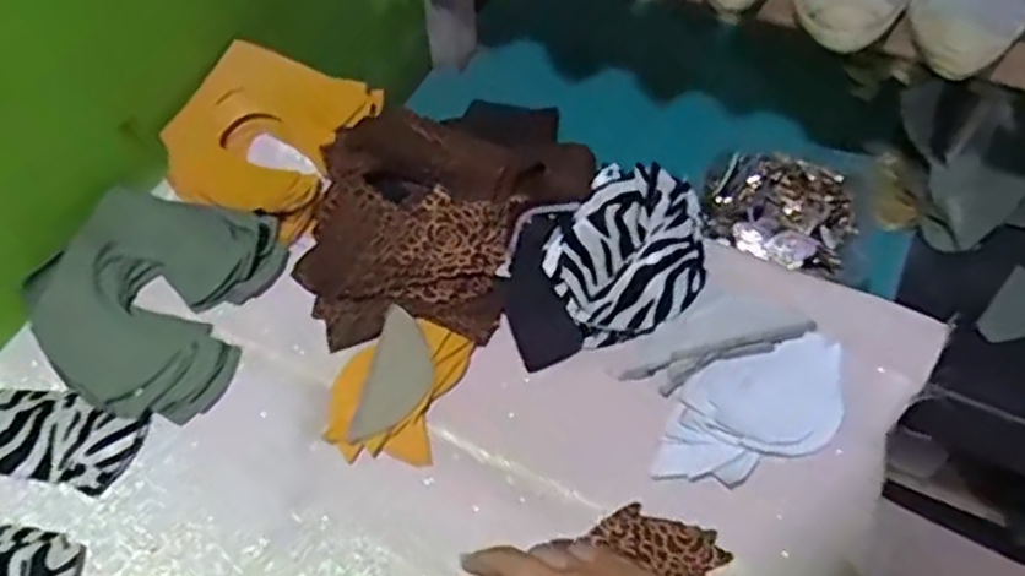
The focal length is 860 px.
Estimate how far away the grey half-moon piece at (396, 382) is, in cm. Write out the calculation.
Edge pixels: (398, 305), (352, 443)
Actual span ≈ 10.3 cm
Span in the image = √((398 − 352)² + (443 − 305)²) = 145 px
Distance from the camera = focal length × actual span / span in the image = 860 × 10.3 / 145 = 61.1 cm
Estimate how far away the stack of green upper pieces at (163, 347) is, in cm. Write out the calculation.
Edge pixels: (190, 202), (94, 405)
Actual span ≈ 16.8 cm
Span in the image = √((190 − 94)² + (405 − 202)²) = 225 px
Distance from the camera = focal length × actual span / span in the image = 860 × 16.8 / 225 = 64.2 cm
